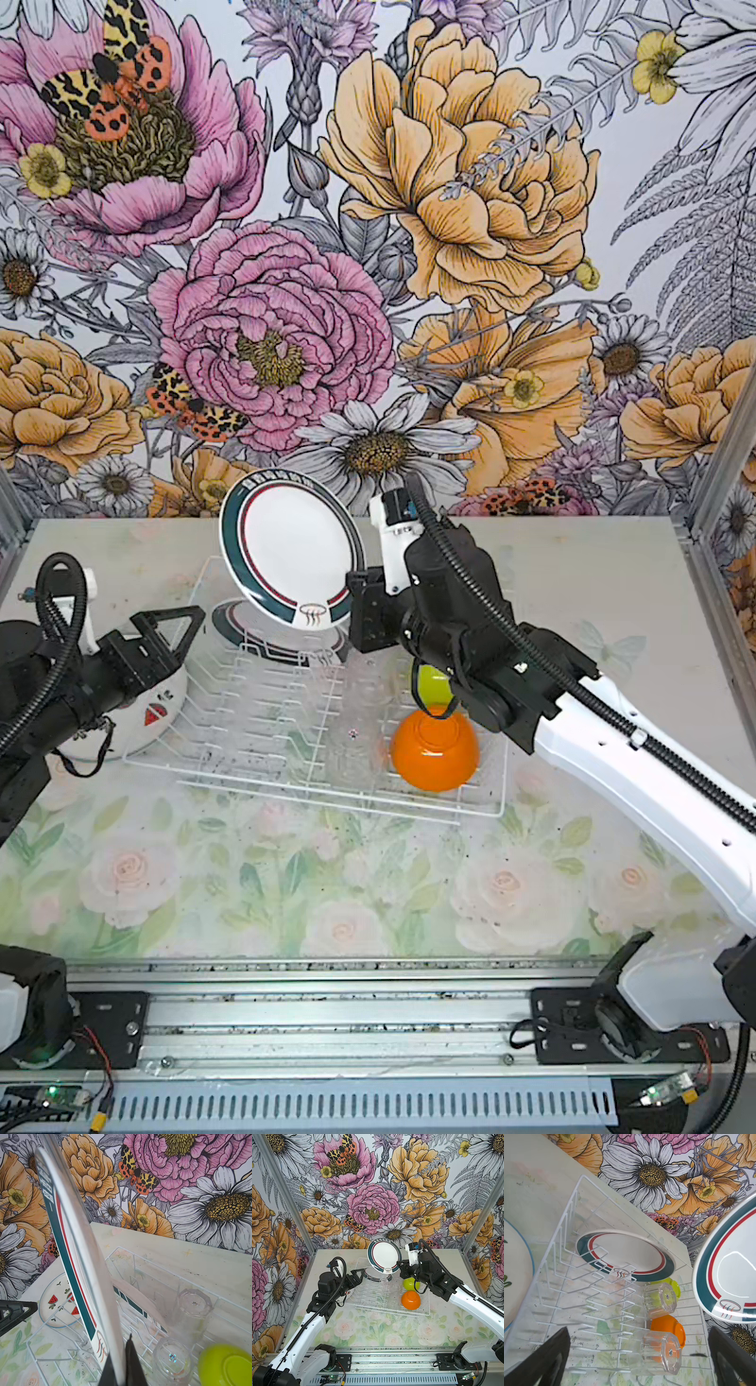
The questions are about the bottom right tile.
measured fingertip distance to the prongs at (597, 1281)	0.26 meters.
